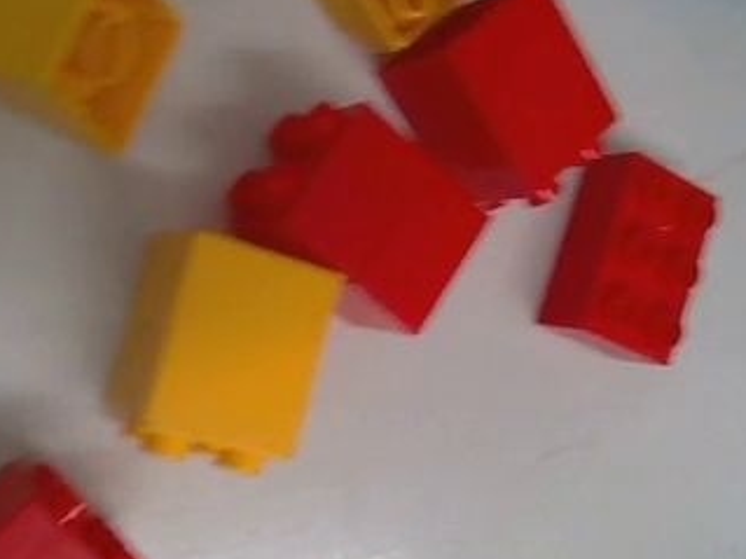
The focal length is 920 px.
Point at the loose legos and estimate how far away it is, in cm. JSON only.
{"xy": [627, 251], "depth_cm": 22.8}
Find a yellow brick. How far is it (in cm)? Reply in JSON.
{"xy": [223, 347], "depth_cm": 17.3}
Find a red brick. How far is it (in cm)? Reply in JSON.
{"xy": [356, 214], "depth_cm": 18.4}
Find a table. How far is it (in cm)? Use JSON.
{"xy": [546, 529], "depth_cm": 24.9}
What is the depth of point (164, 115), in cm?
19.7
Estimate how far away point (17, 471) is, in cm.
17.9
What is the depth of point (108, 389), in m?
0.195
